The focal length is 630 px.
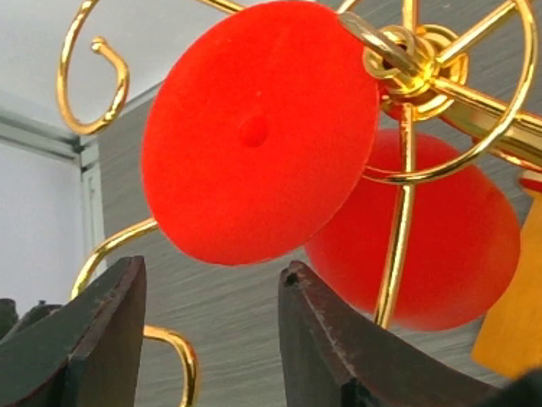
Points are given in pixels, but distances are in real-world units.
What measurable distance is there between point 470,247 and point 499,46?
28.3cm

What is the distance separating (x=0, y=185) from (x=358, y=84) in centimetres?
64.5

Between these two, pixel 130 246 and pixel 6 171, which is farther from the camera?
pixel 6 171

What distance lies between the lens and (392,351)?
9.1cm

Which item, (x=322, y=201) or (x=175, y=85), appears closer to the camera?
(x=322, y=201)

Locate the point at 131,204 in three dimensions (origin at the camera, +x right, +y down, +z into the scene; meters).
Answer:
(-0.154, 0.001, 0.680)

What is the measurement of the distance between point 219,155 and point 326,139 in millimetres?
32

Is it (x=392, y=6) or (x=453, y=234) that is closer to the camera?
(x=453, y=234)

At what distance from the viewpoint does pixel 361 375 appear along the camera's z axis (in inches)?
3.14

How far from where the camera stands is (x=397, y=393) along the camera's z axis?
7.3 centimetres

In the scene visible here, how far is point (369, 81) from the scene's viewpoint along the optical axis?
152mm

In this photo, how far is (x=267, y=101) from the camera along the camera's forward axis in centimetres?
16.9

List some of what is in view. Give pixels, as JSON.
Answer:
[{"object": "wine glass rack", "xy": [412, 55]}]

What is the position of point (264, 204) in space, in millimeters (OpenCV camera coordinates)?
(-2, 0, 161)

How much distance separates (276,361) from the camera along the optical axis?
1.753 feet

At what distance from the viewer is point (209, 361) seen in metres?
0.576

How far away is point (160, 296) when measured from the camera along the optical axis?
0.628 m

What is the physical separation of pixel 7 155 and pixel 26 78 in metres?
0.112
